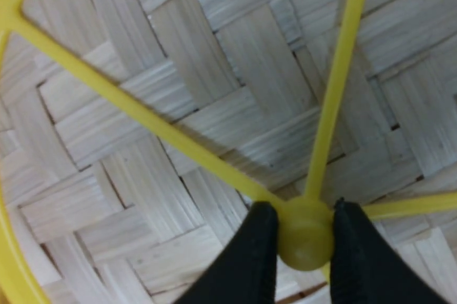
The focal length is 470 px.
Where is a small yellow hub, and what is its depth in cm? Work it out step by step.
Position in the image: (305, 216)
Endpoints: (305, 270), (307, 198)
Size in pixels = √((307 - 305)² + (270 - 198)²) = 72 px
True size ≈ 1.7 cm
Depth = focal length · true size / size in pixels = 470 · 1.7 / 72 = 11.1 cm
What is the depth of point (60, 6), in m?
0.120
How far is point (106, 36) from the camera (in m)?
0.120
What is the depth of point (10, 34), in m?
0.120
